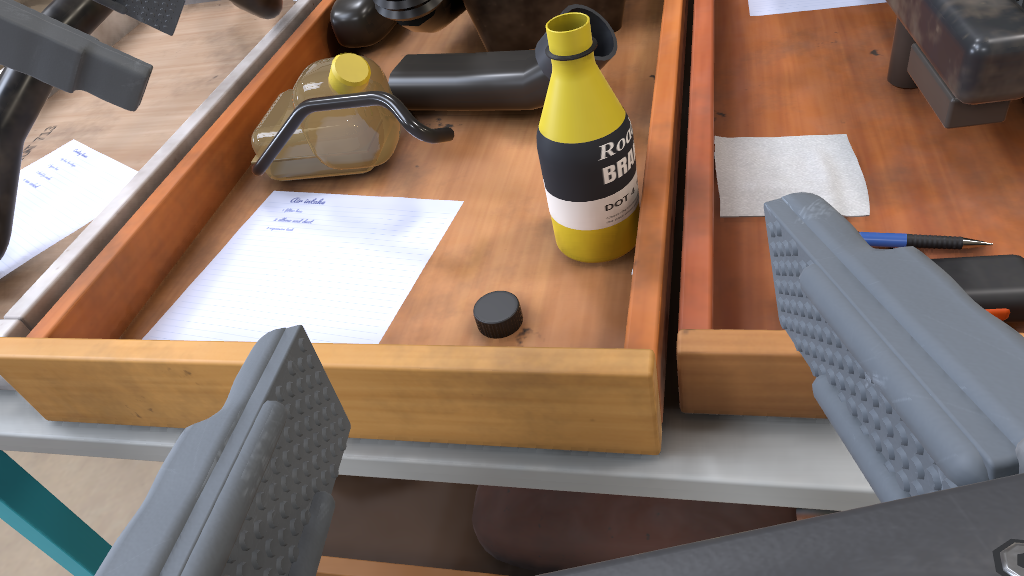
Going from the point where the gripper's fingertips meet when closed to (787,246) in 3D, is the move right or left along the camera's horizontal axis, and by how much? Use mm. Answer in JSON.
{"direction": "right", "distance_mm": 43}

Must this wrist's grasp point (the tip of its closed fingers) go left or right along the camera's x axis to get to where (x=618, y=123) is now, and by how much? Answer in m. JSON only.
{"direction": "right", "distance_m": 0.066}

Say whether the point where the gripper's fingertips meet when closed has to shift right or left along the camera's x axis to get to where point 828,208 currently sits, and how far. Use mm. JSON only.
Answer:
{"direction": "right", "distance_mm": 50}

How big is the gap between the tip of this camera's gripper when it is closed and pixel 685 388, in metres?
0.308

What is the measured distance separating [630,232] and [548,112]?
11.4 cm

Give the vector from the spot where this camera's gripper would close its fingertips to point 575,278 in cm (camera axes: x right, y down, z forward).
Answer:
(4.2, -1.4, 40.2)

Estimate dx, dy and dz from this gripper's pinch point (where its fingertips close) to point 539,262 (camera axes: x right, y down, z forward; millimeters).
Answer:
(15, -27, 423)

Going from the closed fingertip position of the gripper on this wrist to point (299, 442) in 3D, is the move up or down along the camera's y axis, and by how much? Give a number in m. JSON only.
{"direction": "down", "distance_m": 0.022}

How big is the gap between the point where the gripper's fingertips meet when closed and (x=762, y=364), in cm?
29.5

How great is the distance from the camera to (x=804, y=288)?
11.6cm

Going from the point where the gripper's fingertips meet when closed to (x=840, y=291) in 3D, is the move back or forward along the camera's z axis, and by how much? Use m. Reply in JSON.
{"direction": "back", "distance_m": 0.045}

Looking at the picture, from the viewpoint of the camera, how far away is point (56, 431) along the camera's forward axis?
55.7 cm

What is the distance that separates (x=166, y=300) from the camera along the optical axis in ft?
2.082

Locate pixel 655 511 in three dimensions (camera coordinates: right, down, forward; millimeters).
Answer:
(176, 275, 904)

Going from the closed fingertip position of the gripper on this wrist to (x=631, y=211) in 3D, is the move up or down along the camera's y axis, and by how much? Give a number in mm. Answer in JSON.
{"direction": "up", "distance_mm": 63}

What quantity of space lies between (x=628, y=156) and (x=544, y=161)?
0.192ft

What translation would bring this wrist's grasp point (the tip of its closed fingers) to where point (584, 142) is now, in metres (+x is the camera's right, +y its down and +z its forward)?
(0.042, -0.104, 0.337)

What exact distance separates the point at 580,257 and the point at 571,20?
0.564 feet

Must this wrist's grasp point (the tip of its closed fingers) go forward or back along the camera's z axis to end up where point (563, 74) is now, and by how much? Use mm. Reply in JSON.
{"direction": "forward", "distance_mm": 324}

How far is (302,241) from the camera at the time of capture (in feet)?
2.162
